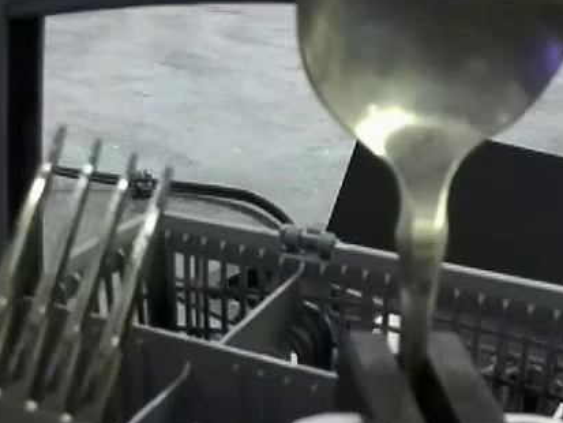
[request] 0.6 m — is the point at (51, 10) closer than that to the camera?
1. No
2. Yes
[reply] 2.
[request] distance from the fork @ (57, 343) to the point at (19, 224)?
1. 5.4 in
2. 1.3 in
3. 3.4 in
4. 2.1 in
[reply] 2.
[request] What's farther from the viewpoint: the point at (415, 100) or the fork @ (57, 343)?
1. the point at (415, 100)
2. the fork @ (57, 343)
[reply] 2.
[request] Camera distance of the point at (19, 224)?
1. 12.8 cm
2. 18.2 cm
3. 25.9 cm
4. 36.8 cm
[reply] 3.
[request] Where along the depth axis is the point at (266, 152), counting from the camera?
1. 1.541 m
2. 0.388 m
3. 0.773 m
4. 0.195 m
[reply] 3.
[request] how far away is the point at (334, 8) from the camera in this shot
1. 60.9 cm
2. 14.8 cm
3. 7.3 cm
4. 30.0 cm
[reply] 2.
